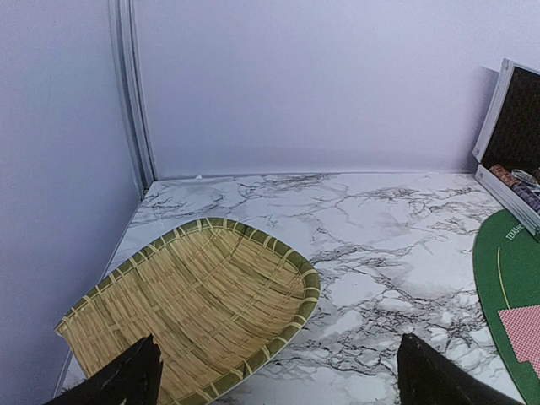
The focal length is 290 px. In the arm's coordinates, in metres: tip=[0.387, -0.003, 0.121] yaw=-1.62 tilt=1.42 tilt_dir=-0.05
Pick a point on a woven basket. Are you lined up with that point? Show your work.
Woven basket: at (222, 293)
Where the gripper would land if lowered straight down: below the picture
Error right in the picture ≈ -0.049 m
Error up in the picture ≈ 0.119 m
Picture right, in the arm's axes = (cos(yaw), sin(yaw)) = (cos(-1.62), sin(-1.62)) = (-0.049, -0.999)
Picture up, in the arm's axes = (-sin(yaw), cos(yaw)) = (0.999, -0.049)
Move = error right × picture right + error up × picture up = -0.049 × (-0.049, -0.999) + 0.119 × (0.999, -0.049) = (0.121, 0.043) m
New position = tip + move = (0.387, -0.003) + (0.121, 0.043) = (0.508, 0.040) m
Length of the move = √(0.121² + 0.043²) = 0.128 m
Lined up (within 0.02 m)? 0.128 ≥ 0.02, so no
